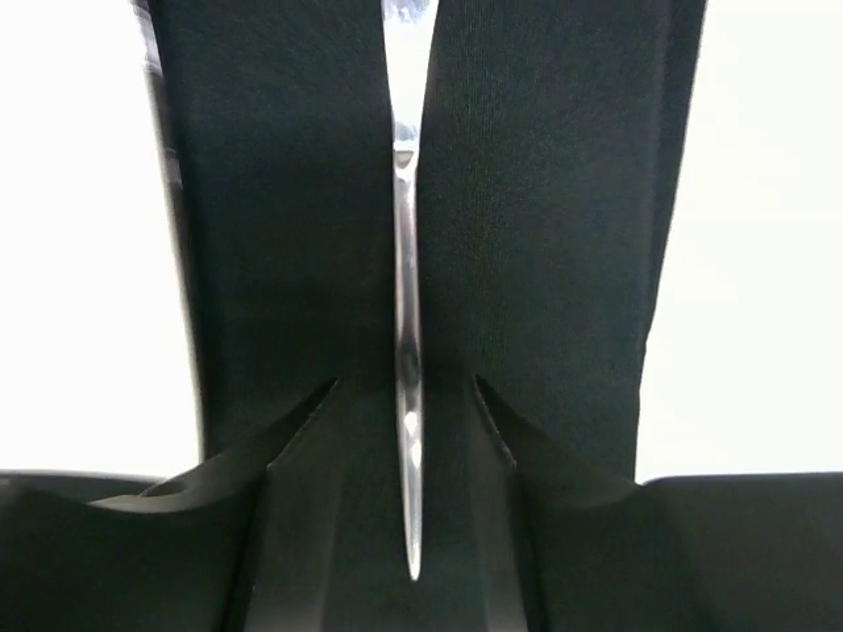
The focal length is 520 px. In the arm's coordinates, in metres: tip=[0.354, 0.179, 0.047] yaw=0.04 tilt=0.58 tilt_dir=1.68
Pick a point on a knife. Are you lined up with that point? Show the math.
Knife: pixel (405, 263)
Going straight down, the gripper lands at: (408, 375)
Error right in the image: about -0.001 m
Error up in the image: about 0.034 m
Image right, in the arm's axes = (cos(yaw), sin(yaw)) = (cos(0.04), sin(0.04)) = (0.999, 0.040)
Image up, in the arm's axes = (-sin(yaw), cos(yaw)) = (-0.040, 0.999)
Move = error right * image right + error up * image up = -0.001 * (0.999, 0.040) + 0.034 * (-0.040, 0.999) = (-0.002, 0.034) m
New position = tip + move = (0.354, 0.179) + (-0.002, 0.034) = (0.352, 0.213) m
Length of the move = sqrt((-0.002)^2 + 0.034^2) = 0.034 m
Lined up (within 0.02 m)? 0.034 >= 0.02, so no
